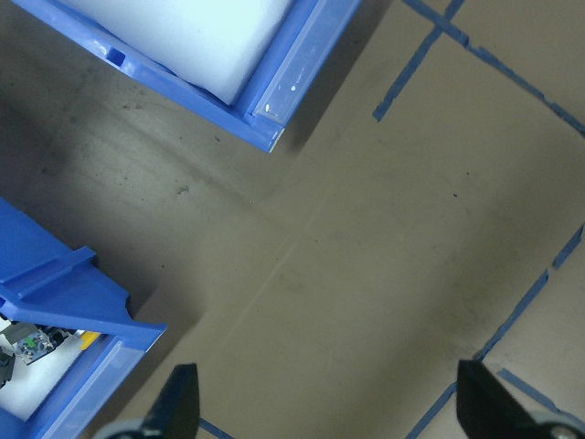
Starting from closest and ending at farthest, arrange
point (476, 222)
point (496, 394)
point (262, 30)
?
1. point (496, 394)
2. point (262, 30)
3. point (476, 222)

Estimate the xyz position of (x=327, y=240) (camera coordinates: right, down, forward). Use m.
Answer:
(0.032, 0.022, 0.432)

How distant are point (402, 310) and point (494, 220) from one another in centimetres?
13.0

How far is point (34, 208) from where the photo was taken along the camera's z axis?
430 mm

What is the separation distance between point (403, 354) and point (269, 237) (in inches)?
7.56

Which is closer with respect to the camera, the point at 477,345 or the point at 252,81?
the point at 252,81

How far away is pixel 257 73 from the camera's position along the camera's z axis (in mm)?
376

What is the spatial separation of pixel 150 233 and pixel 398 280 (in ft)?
0.855

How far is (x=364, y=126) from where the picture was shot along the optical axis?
1.346ft

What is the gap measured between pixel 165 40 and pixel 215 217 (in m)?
0.169

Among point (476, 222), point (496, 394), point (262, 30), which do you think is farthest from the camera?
point (476, 222)

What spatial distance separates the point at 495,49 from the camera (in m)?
0.395

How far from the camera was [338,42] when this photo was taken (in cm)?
39.6

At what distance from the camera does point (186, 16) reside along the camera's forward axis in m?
0.376

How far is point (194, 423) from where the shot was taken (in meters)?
0.140

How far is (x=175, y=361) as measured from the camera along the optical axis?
1.505ft

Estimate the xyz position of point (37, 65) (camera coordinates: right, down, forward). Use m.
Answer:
(-0.249, -0.148, 0.405)

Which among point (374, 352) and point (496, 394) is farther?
point (374, 352)

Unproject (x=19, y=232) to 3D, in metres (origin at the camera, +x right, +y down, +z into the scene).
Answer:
(-0.259, 0.013, 0.395)

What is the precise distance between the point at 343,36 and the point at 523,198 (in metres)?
0.238

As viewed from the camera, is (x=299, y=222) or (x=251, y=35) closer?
(x=251, y=35)

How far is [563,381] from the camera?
1.497 feet

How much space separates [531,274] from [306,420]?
287 mm
